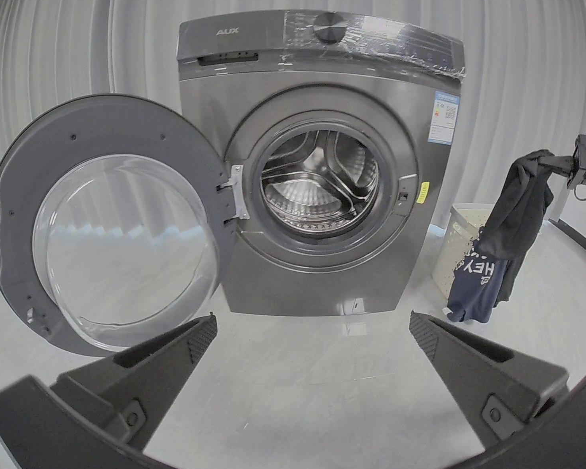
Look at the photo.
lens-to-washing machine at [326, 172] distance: 70.3 cm
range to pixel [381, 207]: 45.8 cm
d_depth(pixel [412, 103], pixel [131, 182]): 7.0 cm
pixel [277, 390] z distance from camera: 50.8 cm
